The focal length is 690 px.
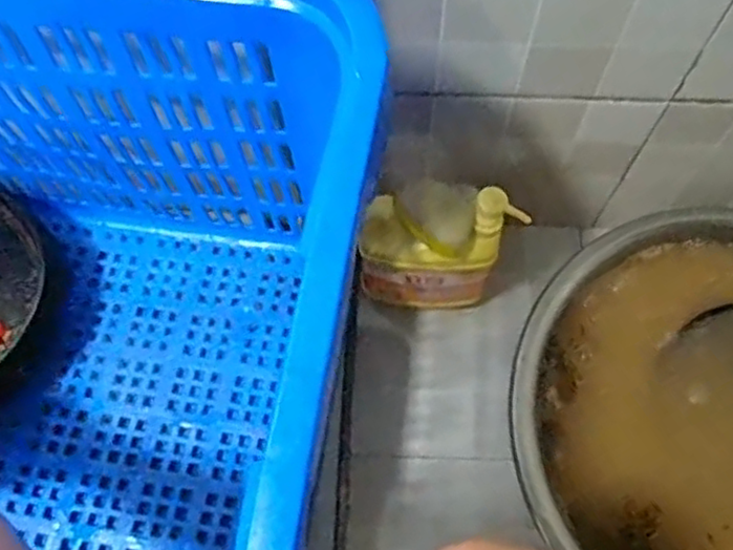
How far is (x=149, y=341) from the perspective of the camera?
677 mm

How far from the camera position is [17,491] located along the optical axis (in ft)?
2.053

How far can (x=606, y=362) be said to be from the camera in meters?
0.726

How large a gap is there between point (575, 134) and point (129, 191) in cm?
44.0

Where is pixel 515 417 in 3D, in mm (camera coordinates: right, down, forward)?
(148, 138, 679)

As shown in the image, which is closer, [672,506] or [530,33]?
[530,33]

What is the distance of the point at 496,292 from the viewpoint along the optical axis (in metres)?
0.871

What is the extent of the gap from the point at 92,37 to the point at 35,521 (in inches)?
16.22

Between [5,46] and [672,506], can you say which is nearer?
[5,46]

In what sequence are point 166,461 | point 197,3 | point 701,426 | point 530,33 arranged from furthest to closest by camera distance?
1. point 701,426
2. point 166,461
3. point 530,33
4. point 197,3

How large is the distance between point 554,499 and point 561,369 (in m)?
0.132

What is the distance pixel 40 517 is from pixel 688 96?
696mm

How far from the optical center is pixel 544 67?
1.964ft

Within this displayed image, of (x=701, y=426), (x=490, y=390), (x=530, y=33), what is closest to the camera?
(x=530, y=33)

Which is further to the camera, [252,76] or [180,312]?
[180,312]

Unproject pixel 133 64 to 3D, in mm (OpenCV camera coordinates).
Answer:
(-159, -145, 477)

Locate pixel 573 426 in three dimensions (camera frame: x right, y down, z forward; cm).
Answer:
(21.1, 15.3, 69.8)

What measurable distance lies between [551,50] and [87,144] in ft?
1.309

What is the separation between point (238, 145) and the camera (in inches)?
21.66

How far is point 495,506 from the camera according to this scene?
2.559 feet

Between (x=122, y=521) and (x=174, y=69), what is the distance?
0.387 meters

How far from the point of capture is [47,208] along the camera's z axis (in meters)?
0.705

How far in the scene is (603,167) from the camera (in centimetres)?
75.2
